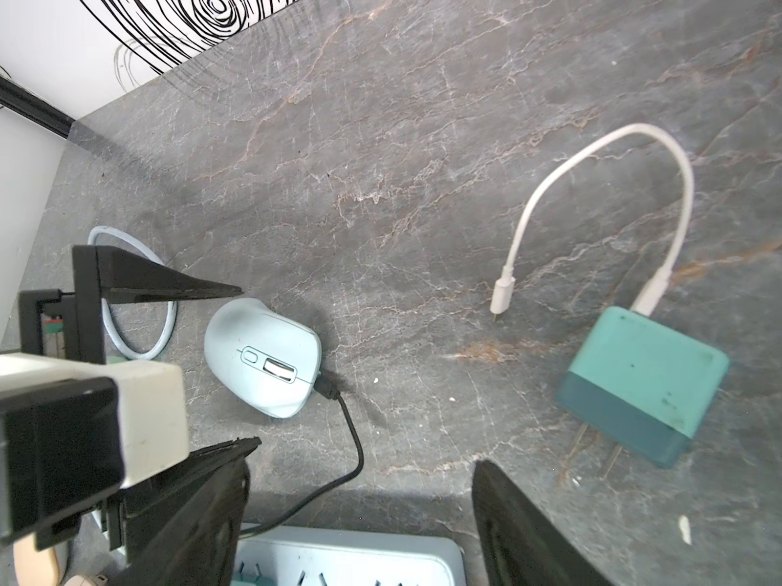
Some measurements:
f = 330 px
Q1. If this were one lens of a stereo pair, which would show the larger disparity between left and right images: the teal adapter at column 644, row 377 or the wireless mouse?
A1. The teal adapter

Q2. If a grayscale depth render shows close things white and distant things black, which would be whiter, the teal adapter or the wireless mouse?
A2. The teal adapter

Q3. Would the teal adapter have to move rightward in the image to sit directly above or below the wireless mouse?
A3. No

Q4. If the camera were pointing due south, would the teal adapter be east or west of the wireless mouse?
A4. West

